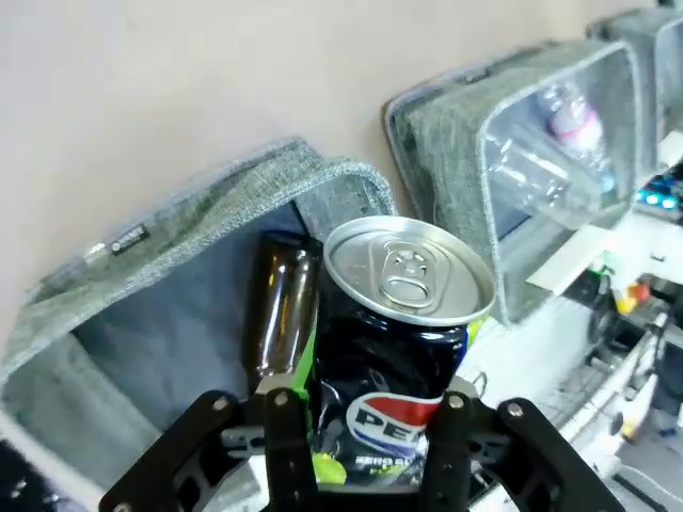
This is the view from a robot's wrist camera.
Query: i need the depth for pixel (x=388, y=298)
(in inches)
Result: Around 4 inches.
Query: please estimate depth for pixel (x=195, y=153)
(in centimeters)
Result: Around 28 centimeters.
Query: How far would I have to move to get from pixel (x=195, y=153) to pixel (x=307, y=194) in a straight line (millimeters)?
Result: Around 95 millimeters.
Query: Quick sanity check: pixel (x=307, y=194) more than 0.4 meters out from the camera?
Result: No.
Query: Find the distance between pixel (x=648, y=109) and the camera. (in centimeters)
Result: Around 37 centimeters.
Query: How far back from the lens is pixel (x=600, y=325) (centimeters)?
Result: Around 84 centimeters.
